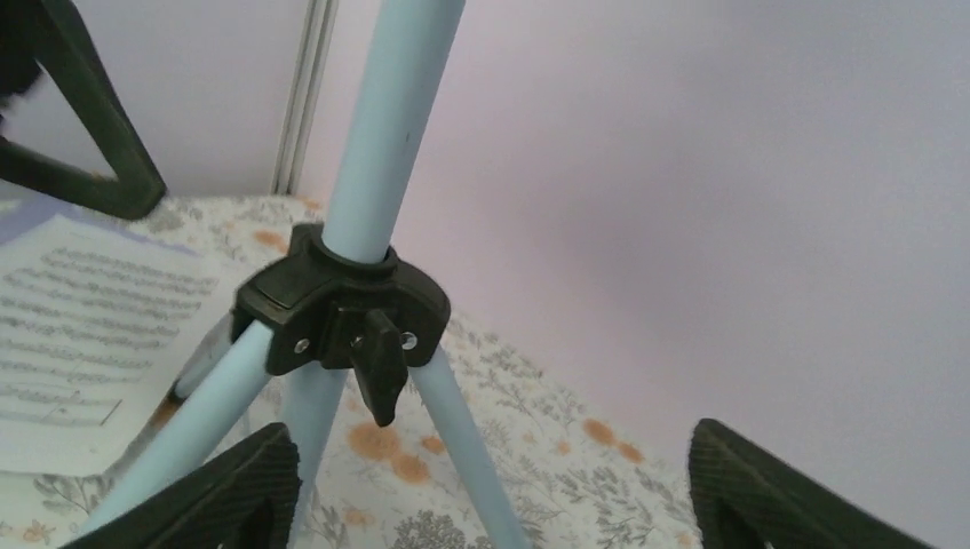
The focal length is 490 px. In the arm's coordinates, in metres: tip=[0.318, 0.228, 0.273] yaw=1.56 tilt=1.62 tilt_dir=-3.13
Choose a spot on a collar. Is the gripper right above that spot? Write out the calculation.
Collar: at (344, 315)
Where the gripper would land: below the picture
Gap right in the picture ≈ -0.041 m
Gap up in the picture ≈ 0.040 m
Picture right, in the arm's axes = (cos(yaw), sin(yaw)) = (cos(1.56), sin(1.56)) = (0.011, 1.000)
Picture up, in the arm's axes = (-sin(yaw), cos(yaw)) = (-1.000, 0.011)
Move = gap right × picture right + gap up × picture up = -0.041 × (0.011, 1.000) + 0.040 × (-1.000, 0.011) = (-0.040, -0.041) m
Goal = tip + move = (0.318, 0.228) + (-0.040, -0.041) = (0.278, 0.187) m
Distance to move = √((-0.040)² + (-0.041)²) = 0.057 m
Lined up (within 0.02 m)? 0.057 ≥ 0.02, so no
